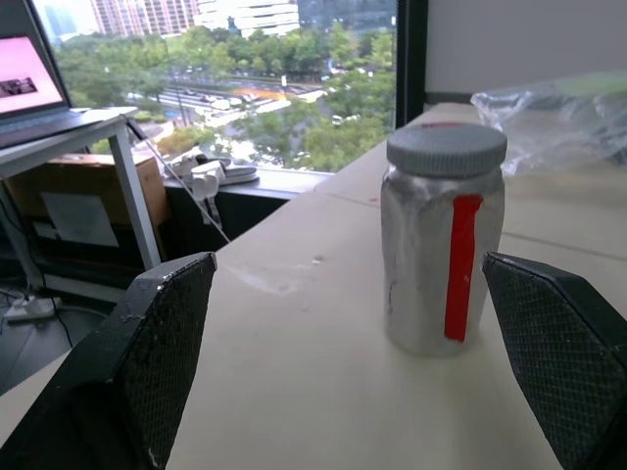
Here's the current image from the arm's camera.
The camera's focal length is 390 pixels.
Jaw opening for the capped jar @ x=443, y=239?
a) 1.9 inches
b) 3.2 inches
a)
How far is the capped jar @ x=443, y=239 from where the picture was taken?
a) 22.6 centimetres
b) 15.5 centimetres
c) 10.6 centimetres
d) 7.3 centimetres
b)
